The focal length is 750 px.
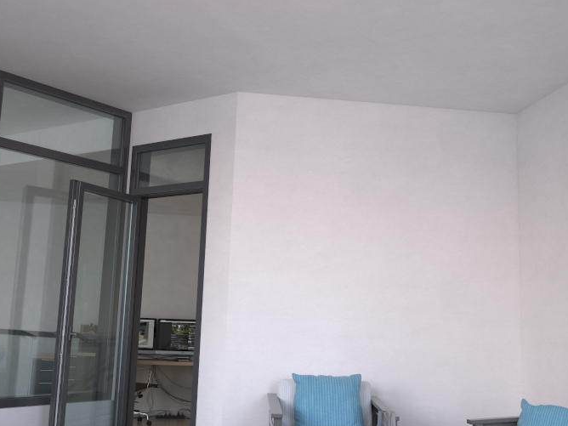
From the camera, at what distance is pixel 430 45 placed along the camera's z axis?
15.5 feet

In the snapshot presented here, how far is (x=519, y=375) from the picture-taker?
5816 mm

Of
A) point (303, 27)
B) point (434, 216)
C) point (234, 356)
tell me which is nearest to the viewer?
point (303, 27)

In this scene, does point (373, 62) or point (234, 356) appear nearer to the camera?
point (373, 62)

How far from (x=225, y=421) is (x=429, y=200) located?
89.6 inches

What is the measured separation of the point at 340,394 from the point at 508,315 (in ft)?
5.30

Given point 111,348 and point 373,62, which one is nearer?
point 373,62

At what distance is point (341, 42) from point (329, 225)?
1.58 m

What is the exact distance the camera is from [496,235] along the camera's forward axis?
5955 mm

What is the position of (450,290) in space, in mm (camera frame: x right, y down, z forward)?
(1288, 598, 5834)

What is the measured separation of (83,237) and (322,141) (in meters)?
1.96

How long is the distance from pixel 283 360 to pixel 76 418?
1.57 meters

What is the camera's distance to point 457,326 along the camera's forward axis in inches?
228

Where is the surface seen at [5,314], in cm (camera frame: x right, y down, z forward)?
(-199, 72, 547)

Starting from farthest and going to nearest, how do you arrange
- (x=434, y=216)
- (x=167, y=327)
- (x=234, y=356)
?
(x=167, y=327) > (x=434, y=216) > (x=234, y=356)

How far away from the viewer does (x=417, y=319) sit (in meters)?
5.76

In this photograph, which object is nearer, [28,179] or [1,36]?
[1,36]

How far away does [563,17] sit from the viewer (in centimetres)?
422

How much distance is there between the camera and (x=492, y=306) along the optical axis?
586cm

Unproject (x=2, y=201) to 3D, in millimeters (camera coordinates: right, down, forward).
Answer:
(-2037, -88, 5497)

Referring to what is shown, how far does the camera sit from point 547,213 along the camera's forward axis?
5.54 meters

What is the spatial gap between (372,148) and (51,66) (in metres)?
2.48

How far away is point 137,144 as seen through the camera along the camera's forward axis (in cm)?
642
